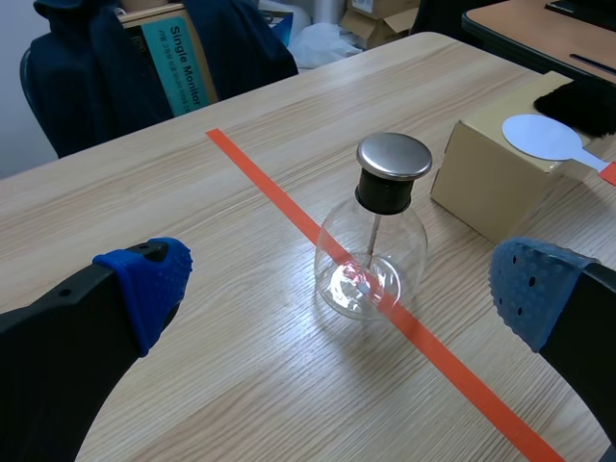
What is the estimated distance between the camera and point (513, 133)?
34.6cm

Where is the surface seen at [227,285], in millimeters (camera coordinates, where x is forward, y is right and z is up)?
(360, -79, -44)

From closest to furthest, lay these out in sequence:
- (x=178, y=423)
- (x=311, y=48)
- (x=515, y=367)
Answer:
(x=178, y=423)
(x=515, y=367)
(x=311, y=48)

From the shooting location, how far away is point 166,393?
0.296 metres

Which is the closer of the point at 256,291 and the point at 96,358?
the point at 96,358

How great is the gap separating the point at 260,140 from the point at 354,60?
27.9 centimetres

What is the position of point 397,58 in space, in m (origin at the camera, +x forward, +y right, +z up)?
(0.670, 0.153, 0.322)

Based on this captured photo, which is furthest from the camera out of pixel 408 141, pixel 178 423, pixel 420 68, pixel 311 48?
pixel 311 48

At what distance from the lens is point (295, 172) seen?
46.6cm

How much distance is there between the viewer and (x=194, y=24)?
1.787 ft

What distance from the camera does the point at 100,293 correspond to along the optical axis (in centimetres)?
7.8

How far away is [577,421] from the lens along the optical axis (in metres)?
0.284

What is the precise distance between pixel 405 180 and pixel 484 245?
0.677ft

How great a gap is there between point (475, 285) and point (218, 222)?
271 millimetres

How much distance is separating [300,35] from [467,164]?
2.139 metres

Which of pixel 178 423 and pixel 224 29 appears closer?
pixel 178 423

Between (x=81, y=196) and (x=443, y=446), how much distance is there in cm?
44.7

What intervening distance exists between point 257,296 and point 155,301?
26.0 centimetres

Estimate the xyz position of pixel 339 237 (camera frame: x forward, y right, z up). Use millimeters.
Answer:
(294, 22, 1)

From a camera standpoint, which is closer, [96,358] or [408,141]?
[96,358]

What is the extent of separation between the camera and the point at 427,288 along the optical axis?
36.1 cm

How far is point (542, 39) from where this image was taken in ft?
2.350

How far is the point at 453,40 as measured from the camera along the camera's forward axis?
719 millimetres
